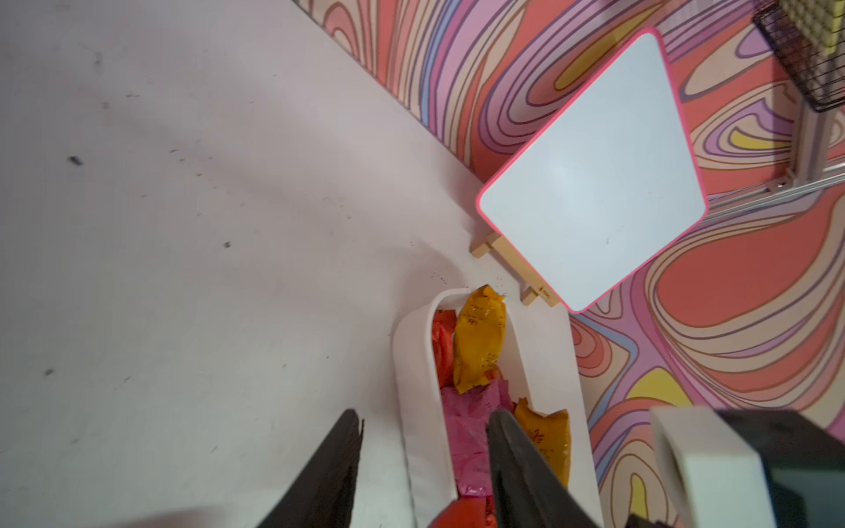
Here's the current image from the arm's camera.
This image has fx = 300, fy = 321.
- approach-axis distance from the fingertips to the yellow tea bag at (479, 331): 7.4 in.
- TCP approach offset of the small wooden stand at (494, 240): 12.9 in.
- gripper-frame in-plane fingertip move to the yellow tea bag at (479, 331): 2.4 in right, 4.7 in down.
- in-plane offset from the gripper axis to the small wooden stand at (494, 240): 4.0 in right, 3.2 in down.
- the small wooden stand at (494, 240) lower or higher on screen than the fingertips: Higher.
